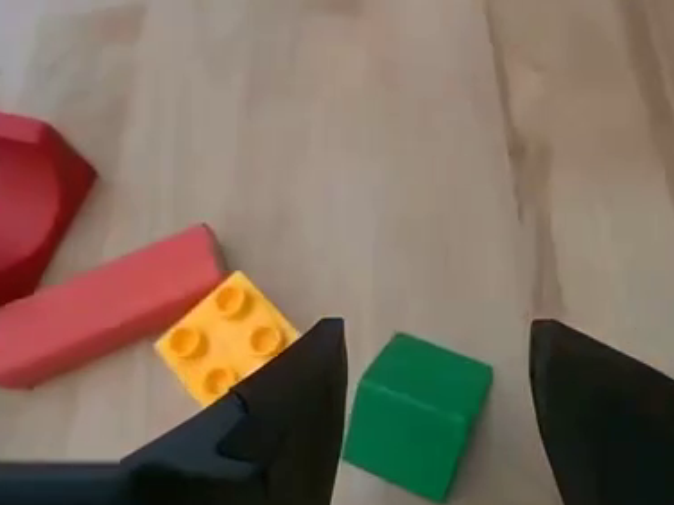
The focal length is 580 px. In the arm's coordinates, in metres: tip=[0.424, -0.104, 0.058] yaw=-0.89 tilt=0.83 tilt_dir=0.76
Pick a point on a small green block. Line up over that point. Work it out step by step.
Small green block: at (423, 385)
Spot straight below the gripper: (439, 406)
Offset right in the picture ≈ -0.004 m
Offset up in the picture ≈ 0.007 m
Picture right, in the arm's axes = (cos(yaw), sin(yaw)) = (cos(-0.89), sin(-0.89)) = (0.629, -0.777)
Picture up, in the arm's axes = (-sin(yaw), cos(yaw)) = (0.777, 0.629)
Move = offset right * picture right + offset up * picture up = -0.004 * (0.629, -0.777) + 0.007 * (0.777, 0.629) = (0.003, 0.008) m
Goal = tip + move = (0.424, -0.104) + (0.003, 0.008) = (0.427, -0.096) m
Distance to move = sqrt(0.003^2 + 0.008^2) = 0.009 m
Lined up to begin with (within 0.02 m)? 0.009 < 0.02, so yes
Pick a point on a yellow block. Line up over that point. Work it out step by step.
Yellow block: at (232, 332)
Spot straight below the gripper: (439, 406)
Offset right in the picture ≈ -0.056 m
Offset up in the picture ≈ 0.023 m
Picture right, in the arm's axes = (cos(yaw), sin(yaw)) = (cos(-0.89), sin(-0.89)) = (0.629, -0.777)
Picture up, in the arm's axes = (-sin(yaw), cos(yaw)) = (0.777, 0.629)
Move = offset right * picture right + offset up * picture up = -0.056 * (0.629, -0.777) + 0.023 * (0.777, 0.629) = (-0.017, 0.058) m
Goal = tip + move = (0.424, -0.104) + (-0.017, 0.058) = (0.407, -0.046) m
Distance to move = sqrt((-0.017)^2 + 0.058^2) = 0.060 m
Lined up to begin with (within 0.02 m)? 0.060 >= 0.02, so no
